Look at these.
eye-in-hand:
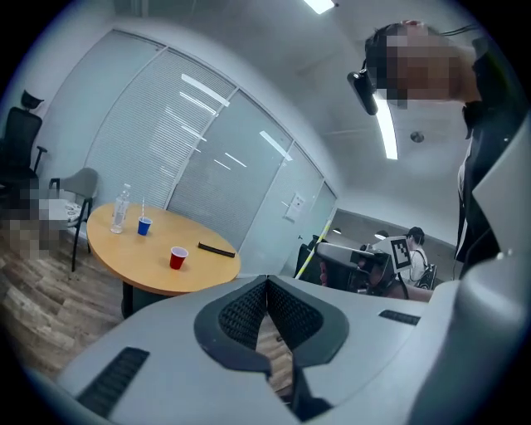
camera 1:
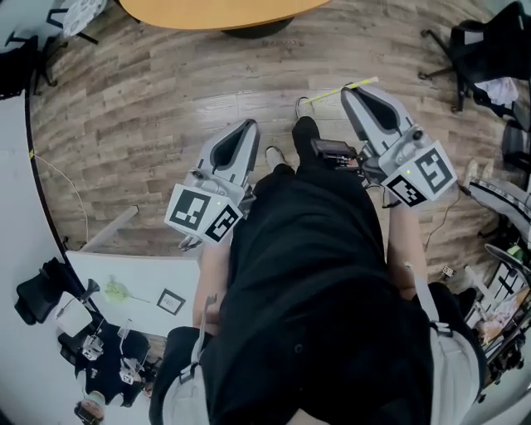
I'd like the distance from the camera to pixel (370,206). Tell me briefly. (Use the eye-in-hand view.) About 2.50 m from the camera.
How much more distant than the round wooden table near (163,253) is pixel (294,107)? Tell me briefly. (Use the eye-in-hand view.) By about 1.22 m.
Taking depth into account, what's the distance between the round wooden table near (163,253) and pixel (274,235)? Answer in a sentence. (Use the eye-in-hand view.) It comes to 1.74 m.
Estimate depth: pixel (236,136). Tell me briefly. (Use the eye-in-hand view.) Depth: 1.37 m.
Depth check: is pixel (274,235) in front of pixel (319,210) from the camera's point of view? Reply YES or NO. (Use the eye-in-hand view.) YES
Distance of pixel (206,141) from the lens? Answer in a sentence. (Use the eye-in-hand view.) It's roughly 1.21 m from the lens.
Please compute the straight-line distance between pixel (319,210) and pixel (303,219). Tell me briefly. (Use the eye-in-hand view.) About 0.53 m, straight-line.
